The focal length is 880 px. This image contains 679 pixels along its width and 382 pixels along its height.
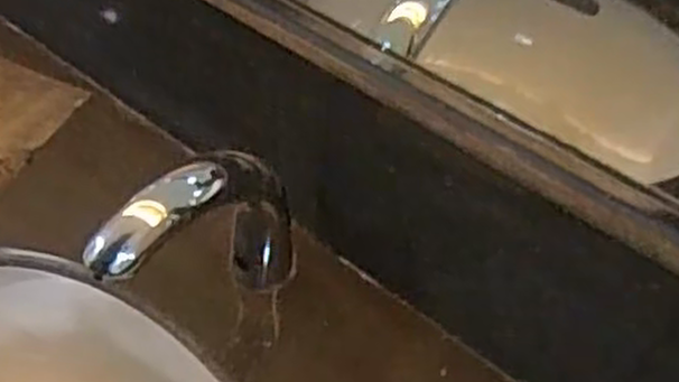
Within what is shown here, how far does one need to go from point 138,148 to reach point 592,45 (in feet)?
1.759

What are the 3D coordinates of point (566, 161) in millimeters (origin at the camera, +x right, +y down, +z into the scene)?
(128, -17, 529)

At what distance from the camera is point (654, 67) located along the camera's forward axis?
38.98 inches

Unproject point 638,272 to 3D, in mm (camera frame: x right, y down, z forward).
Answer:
(196, 53, 624)

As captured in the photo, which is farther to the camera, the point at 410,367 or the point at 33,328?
the point at 33,328

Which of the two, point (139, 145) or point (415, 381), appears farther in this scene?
point (139, 145)

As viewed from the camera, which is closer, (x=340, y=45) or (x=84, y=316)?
(x=340, y=45)

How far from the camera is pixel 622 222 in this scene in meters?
0.519

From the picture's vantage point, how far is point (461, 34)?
3.397ft

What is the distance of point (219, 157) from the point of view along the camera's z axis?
1.934 feet

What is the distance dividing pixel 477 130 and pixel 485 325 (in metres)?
0.198

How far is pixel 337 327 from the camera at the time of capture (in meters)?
0.726

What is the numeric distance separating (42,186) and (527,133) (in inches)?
16.68

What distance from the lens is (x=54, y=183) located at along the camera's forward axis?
29.39 inches

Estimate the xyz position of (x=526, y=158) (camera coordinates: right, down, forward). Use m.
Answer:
(0.107, -0.020, 0.534)

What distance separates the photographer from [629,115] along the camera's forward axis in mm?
971

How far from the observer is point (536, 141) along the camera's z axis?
53.4cm

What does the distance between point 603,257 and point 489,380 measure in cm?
12.1

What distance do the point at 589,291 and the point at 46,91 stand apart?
422 mm

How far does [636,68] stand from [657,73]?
21 mm

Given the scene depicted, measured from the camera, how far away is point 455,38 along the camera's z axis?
1033 millimetres

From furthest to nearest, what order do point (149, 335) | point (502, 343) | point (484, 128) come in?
point (149, 335) → point (502, 343) → point (484, 128)

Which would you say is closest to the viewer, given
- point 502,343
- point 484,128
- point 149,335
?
point 484,128
